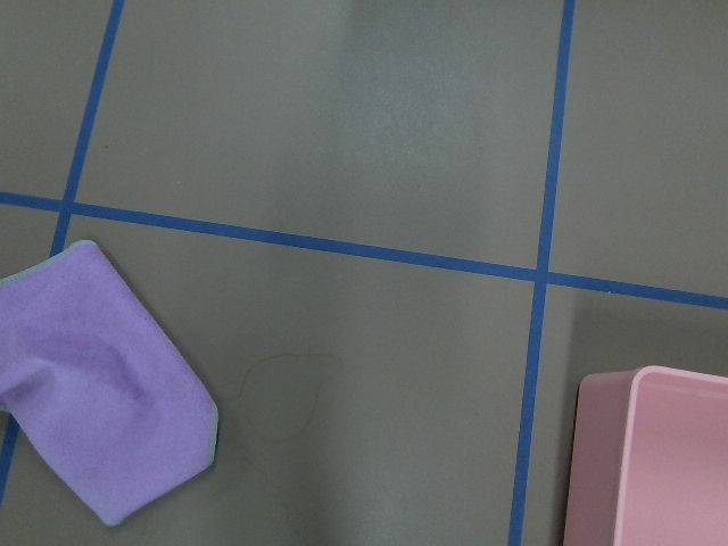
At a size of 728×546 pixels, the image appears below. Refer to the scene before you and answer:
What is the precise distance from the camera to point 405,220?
44.1 centimetres

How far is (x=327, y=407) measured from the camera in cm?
41.9

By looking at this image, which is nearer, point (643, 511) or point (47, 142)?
point (643, 511)

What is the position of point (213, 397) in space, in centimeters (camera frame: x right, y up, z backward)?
(-12.1, -10.1, -42.0)

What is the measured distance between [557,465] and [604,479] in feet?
0.238

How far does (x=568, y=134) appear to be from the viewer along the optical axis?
0.454 meters

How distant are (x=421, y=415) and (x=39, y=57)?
45.1 centimetres

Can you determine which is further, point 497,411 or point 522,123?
point 522,123

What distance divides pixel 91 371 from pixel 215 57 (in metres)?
0.281

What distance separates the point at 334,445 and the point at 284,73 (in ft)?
1.040

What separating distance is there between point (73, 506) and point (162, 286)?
183mm

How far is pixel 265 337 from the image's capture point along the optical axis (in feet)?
1.400

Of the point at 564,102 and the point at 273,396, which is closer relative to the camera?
the point at 273,396

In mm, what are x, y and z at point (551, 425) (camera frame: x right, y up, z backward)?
(148, -123, -418)

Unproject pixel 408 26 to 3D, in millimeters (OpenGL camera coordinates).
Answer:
(39, 217, -467)

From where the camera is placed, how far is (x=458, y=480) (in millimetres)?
412

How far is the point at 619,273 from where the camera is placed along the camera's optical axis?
436 mm

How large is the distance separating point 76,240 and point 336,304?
0.222m

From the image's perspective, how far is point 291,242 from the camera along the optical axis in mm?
438

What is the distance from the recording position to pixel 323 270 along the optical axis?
43.5 cm

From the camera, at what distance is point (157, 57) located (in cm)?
46.1
